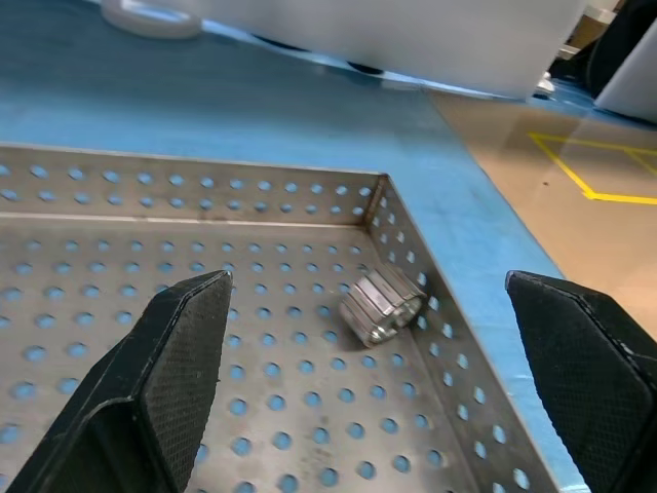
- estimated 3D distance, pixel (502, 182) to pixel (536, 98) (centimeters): 30.2
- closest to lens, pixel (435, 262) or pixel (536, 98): pixel (435, 262)
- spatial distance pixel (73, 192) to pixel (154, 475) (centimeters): 17.8
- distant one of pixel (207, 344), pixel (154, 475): pixel (207, 344)
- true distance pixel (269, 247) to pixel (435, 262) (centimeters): 9.1
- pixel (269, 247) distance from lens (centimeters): 22.6
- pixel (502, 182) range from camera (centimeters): 34.6
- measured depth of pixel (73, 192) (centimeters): 19.8
